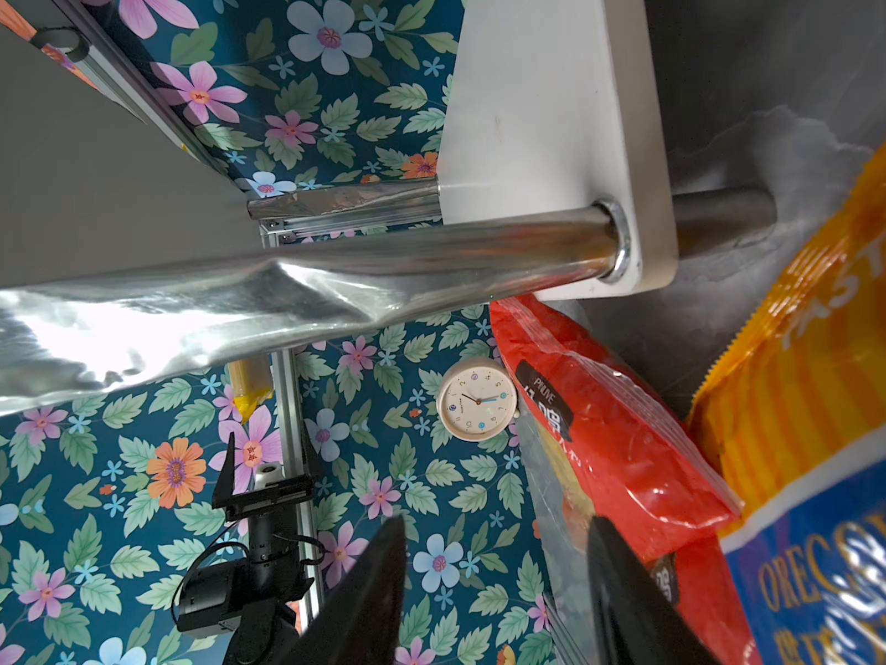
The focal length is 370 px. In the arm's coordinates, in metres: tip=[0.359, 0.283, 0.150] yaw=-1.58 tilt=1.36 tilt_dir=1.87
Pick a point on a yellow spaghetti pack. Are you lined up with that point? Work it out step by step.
Yellow spaghetti pack: pixel (847, 414)
Where the gripper would land, going straight down: (777, 458)
Offset right in the picture ~ 0.004 m
Offset up in the picture ~ 0.027 m
Picture right, in the arm's axes = (cos(yaw), sin(yaw)) = (cos(-1.58), sin(-1.58)) = (-0.009, -1.000)
Picture up, in the arm's axes = (-sin(yaw), cos(yaw)) = (1.000, -0.009)
Move = offset right * picture right + offset up * picture up = 0.004 * (-0.009, -1.000) + 0.027 * (1.000, -0.009) = (0.027, -0.004) m
Goal = tip + move = (0.359, 0.283) + (0.027, -0.004) = (0.386, 0.279) m
Length of the move = sqrt(0.027**2 + (-0.004)**2) = 0.027 m
Lined up (within 0.02 m)? 0.027 >= 0.02, so no
